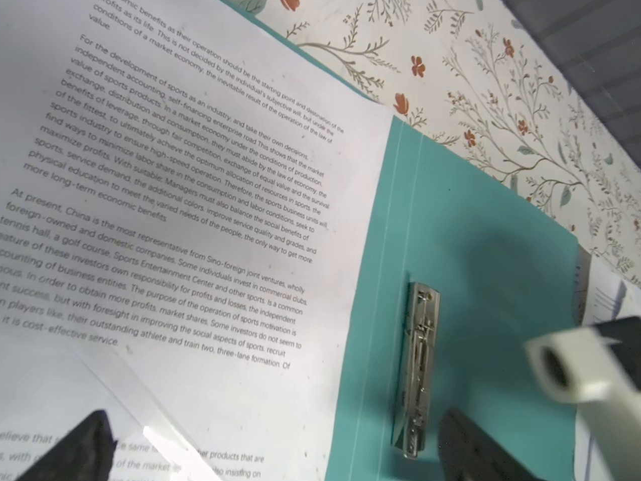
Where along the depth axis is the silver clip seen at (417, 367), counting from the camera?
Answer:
about 0.23 meters
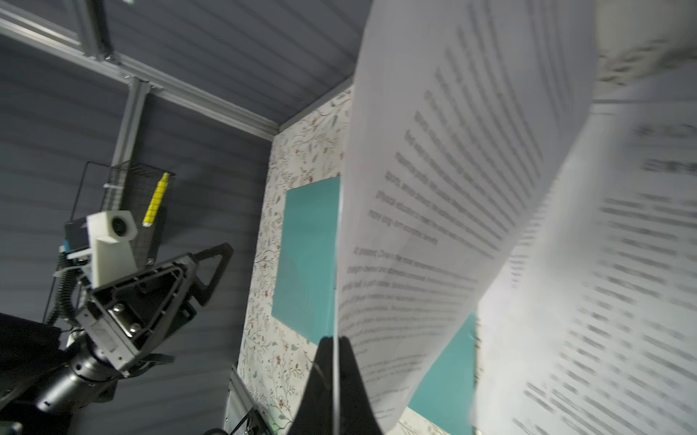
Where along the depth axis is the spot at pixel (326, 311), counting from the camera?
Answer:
about 0.46 meters
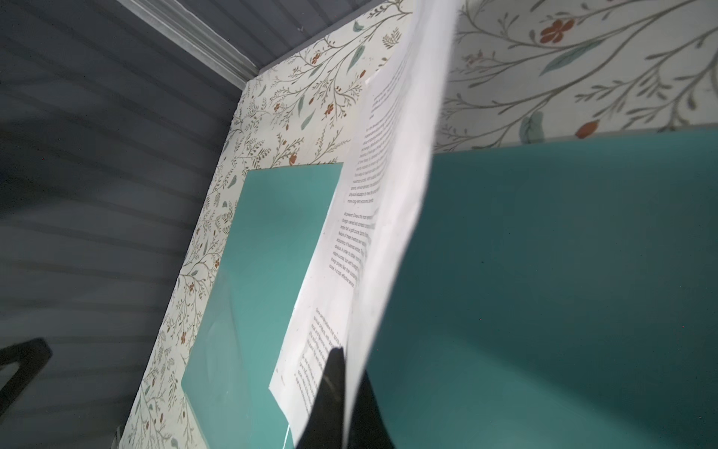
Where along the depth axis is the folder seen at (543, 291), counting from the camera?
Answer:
about 0.12 meters
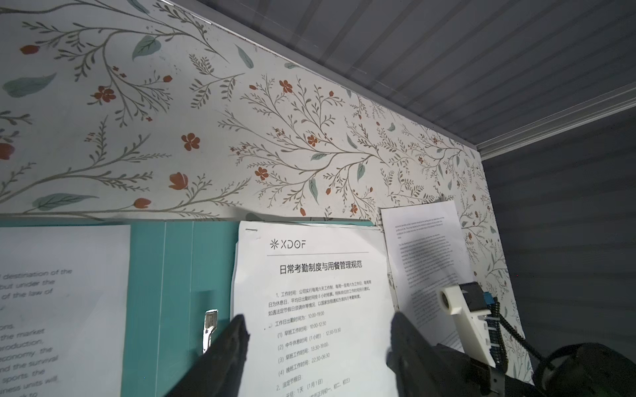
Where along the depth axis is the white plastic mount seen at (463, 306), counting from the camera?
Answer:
about 0.27 meters
